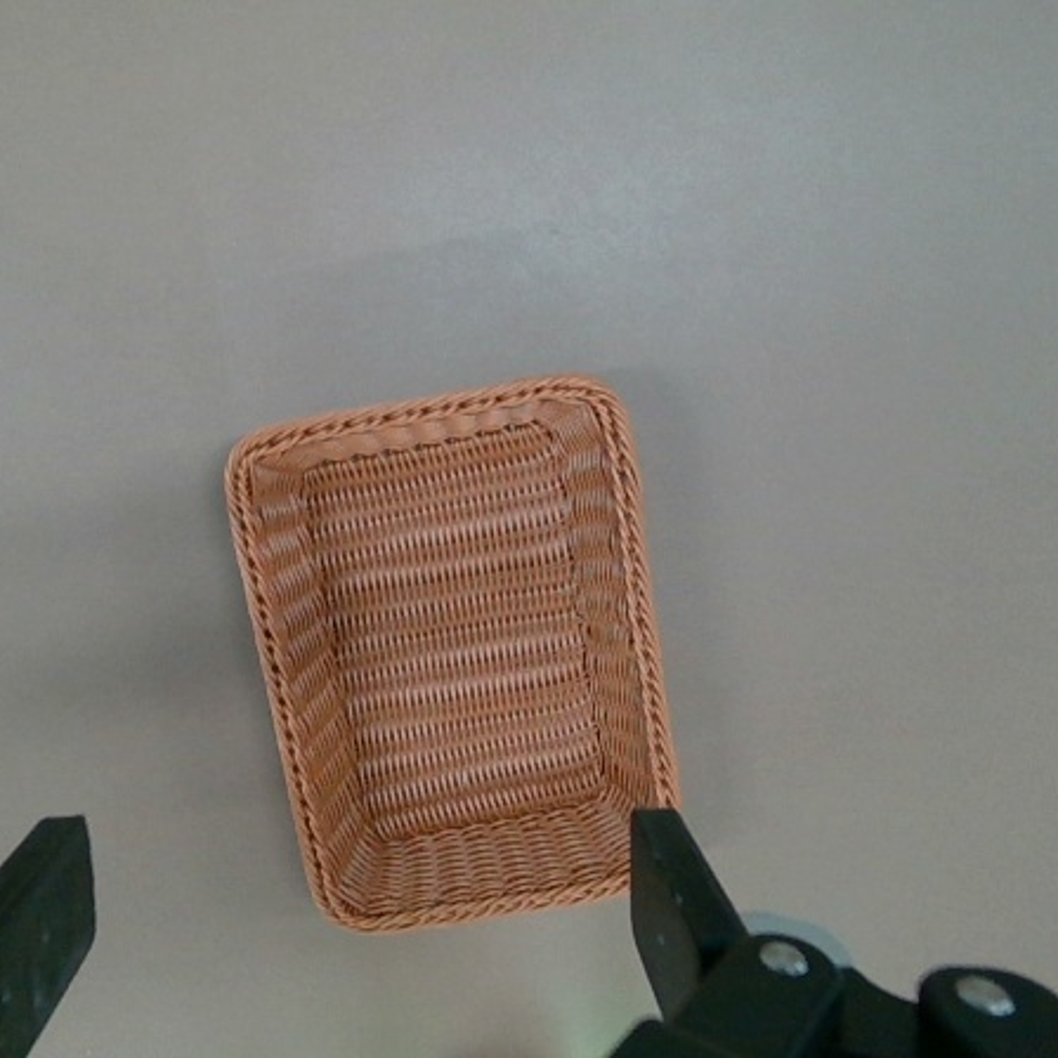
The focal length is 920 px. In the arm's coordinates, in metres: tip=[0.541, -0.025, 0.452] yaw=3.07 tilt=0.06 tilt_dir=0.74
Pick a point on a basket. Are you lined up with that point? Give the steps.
Basket: pixel (442, 549)
Where the gripper would land: (429, 478)
Offset right in the picture ≈ 0.009 m
Offset up in the picture ≈ -0.047 m
Picture right, in the arm's axes = (cos(yaw), sin(yaw)) = (cos(3.07), sin(3.07)) = (-0.997, 0.072)
Picture up, in the arm's axes = (-sin(yaw), cos(yaw)) = (-0.072, -0.997)
Move = offset right × picture right + offset up × picture up = 0.009 × (-0.997, 0.072) + (-0.047) × (-0.072, -0.997) = (-0.006, 0.048) m
Goal = tip + move = (0.541, -0.025) + (-0.006, 0.048) = (0.535, 0.023) m
Length of the move = √((-0.006)² + 0.048²) = 0.048 m
Lined up (within 0.02 m)? 0.048 ≥ 0.02, so no
